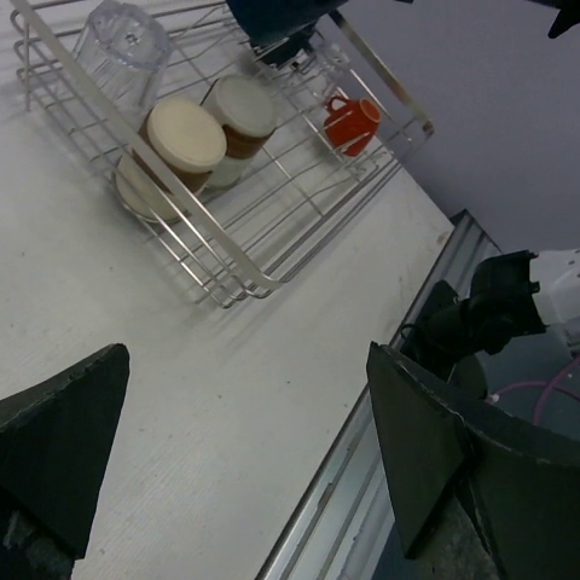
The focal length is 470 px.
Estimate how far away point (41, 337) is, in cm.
35.3
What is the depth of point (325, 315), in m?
0.525
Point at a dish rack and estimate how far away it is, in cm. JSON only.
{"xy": [278, 236], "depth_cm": 53.2}
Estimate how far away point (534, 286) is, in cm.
45.9
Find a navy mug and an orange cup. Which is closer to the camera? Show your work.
Navy mug: pixel (267, 21), depth ≈ 36.9 cm
Orange cup: pixel (353, 121), depth ≈ 60.8 cm
Compare the depths: 36.9 < 60.8
Answer: navy mug
